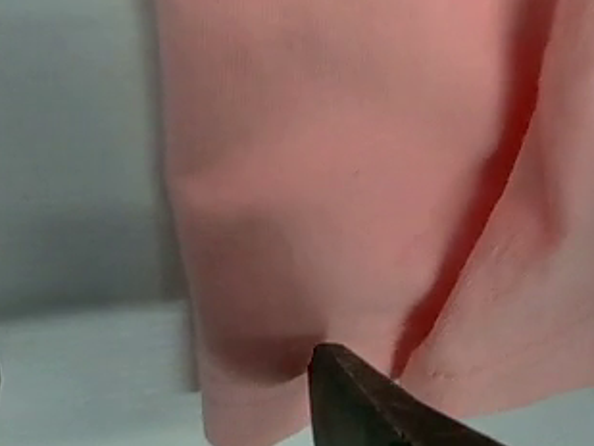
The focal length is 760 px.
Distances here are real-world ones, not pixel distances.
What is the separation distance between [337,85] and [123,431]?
0.326 feet

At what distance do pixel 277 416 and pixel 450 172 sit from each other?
6.5 cm

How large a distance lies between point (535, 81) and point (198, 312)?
0.241 ft

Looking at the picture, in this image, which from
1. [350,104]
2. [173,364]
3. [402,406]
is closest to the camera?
[402,406]

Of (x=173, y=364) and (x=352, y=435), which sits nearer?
(x=352, y=435)

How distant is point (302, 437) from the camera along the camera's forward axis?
197 millimetres

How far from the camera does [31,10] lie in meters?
0.109

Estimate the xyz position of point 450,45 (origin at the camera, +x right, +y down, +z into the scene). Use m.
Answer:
(0.024, -0.028, 0.128)

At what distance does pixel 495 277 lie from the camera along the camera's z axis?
6.28 inches

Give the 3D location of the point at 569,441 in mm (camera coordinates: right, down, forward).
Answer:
(81, 66, 238)

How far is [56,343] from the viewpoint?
0.498ft

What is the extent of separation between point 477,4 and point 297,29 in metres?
0.030

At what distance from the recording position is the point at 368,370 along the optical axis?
0.416 feet

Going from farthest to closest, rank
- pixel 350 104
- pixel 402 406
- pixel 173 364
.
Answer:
pixel 173 364, pixel 350 104, pixel 402 406

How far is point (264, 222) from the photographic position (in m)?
0.139

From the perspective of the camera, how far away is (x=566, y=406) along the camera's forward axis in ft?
0.738

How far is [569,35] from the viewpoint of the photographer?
13.0cm

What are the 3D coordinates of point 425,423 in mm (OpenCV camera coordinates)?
(17, 27, 102)

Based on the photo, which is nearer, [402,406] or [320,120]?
[402,406]

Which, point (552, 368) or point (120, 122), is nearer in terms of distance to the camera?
point (120, 122)

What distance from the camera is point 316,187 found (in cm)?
13.8

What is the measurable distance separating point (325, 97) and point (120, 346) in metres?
0.070
